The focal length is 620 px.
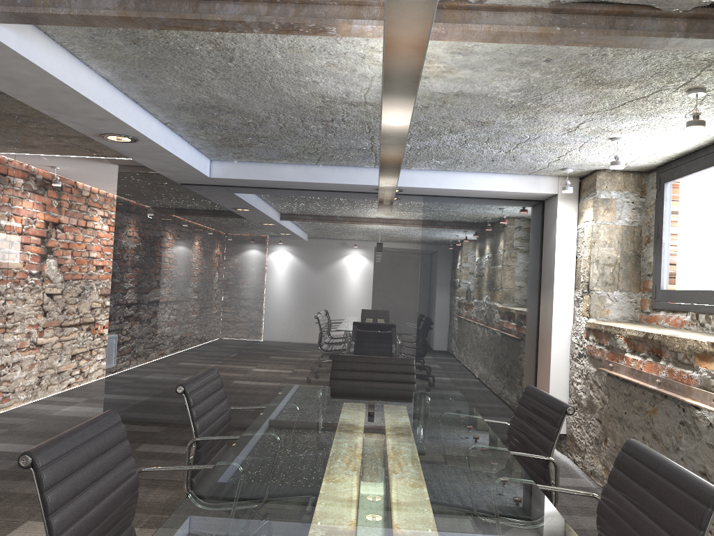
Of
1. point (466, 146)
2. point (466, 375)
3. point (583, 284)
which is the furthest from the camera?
point (466, 375)

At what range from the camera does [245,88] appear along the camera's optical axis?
116 inches

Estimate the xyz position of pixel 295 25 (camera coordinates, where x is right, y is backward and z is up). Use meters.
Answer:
(-0.20, -1.99, 0.78)

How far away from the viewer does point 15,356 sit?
3.88 metres

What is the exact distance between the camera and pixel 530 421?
253cm

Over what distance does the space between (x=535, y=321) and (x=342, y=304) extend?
5.22 ft

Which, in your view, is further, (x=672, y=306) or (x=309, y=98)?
(x=672, y=306)

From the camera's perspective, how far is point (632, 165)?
4.22m

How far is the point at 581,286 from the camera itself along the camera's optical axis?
4.53m

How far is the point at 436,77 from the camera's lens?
8.75 ft

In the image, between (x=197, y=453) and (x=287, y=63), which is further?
(x=287, y=63)

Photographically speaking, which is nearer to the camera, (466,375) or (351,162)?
(351,162)

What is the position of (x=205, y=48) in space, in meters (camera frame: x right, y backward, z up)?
(-0.61, -2.47, 0.88)

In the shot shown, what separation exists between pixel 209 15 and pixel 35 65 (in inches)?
33.7

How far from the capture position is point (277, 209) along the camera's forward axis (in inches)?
205

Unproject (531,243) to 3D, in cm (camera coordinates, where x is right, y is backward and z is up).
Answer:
(144, -511, 20)

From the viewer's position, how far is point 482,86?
276 cm

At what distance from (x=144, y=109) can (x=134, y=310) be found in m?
2.27

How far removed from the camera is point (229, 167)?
4810mm

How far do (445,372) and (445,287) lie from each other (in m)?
0.70

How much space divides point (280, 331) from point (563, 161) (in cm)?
258

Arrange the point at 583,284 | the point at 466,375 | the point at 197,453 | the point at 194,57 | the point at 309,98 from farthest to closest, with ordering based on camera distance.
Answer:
the point at 466,375 > the point at 583,284 > the point at 309,98 > the point at 194,57 > the point at 197,453

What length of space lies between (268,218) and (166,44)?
110 inches
